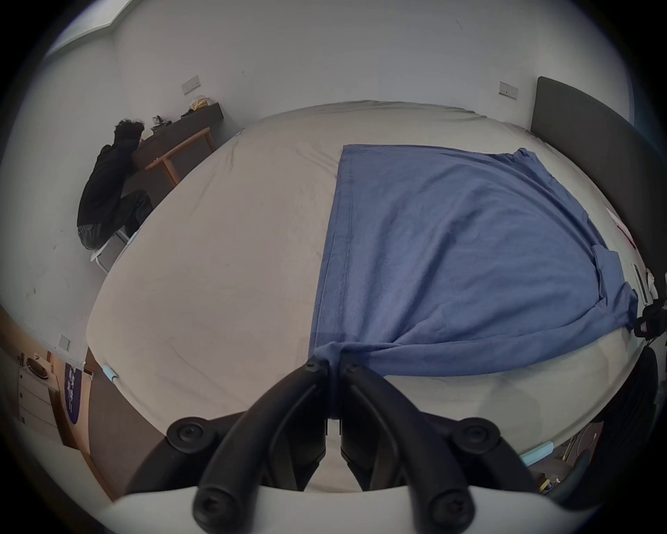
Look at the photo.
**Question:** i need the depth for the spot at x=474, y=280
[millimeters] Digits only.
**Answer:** 181

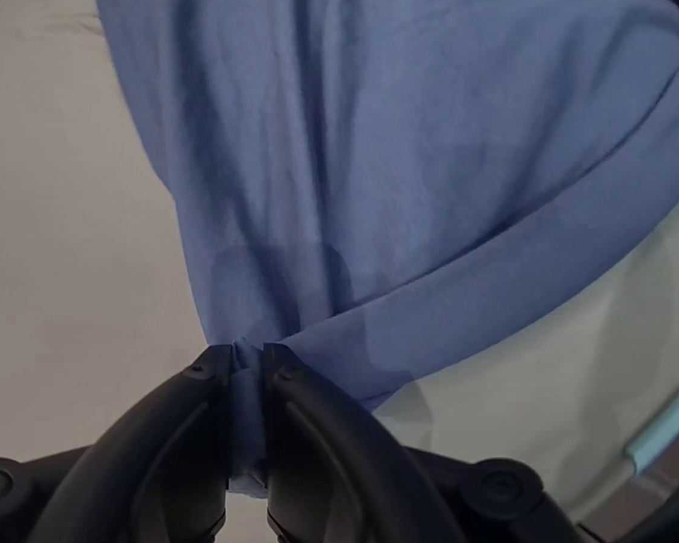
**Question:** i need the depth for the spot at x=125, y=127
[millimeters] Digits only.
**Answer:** 169

